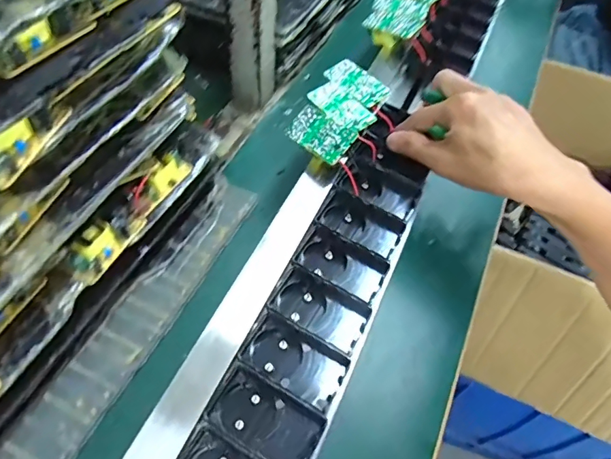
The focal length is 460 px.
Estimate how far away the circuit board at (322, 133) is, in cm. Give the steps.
Opposite edges: (295, 117), (347, 150)
Physical size ~ 5.7 cm
Apparent size = sqrt((347 - 295)**2 + (150 - 117)**2) = 62 px
Distance = focal length * physical size / apparent size = 460 * 5.7 / 62 = 42.3 cm
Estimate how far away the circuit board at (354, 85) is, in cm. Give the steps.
Opposite edges: (333, 65), (384, 102)
Physical size ~ 6.3 cm
Apparent size = sqrt((384 - 333)**2 + (102 - 65)**2) = 63 px
Distance = focal length * physical size / apparent size = 460 * 6.3 / 63 = 46.0 cm
